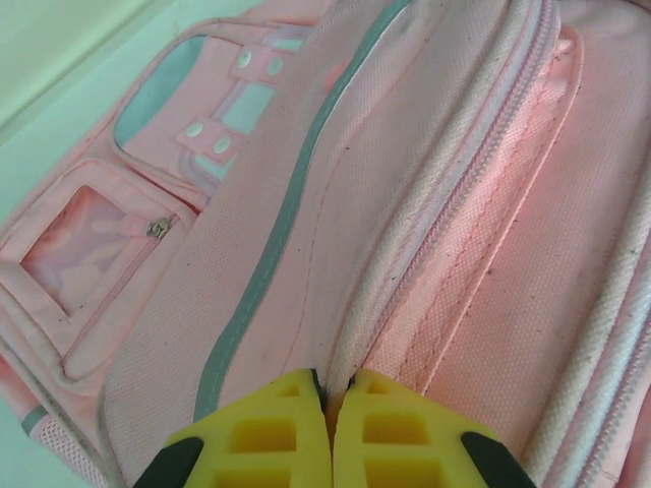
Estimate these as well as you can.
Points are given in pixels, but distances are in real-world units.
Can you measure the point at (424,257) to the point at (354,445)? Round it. 5 centimetres
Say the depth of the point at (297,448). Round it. 6 centimetres
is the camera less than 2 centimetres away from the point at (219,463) no
